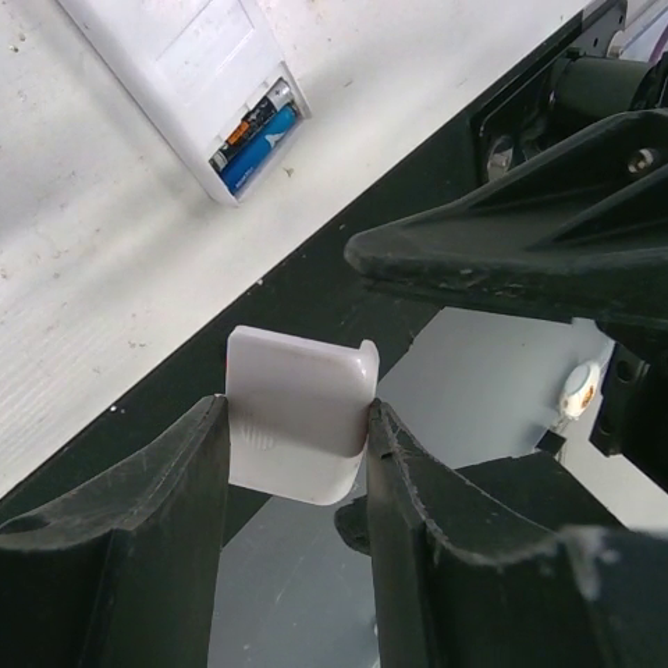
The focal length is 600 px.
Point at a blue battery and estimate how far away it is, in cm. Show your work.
Location: (242, 166)
Endpoints: (225, 185), (294, 108)
Size in the image = √((294 - 225)² + (185 - 108)²) = 103 px
Physical size ≈ 4.2 cm
Distance = focal length · physical size / size in the image = 600 · 4.2 / 103 = 24.5 cm
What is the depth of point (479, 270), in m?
0.114
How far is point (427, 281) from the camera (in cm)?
11.8
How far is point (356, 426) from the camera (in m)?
0.147
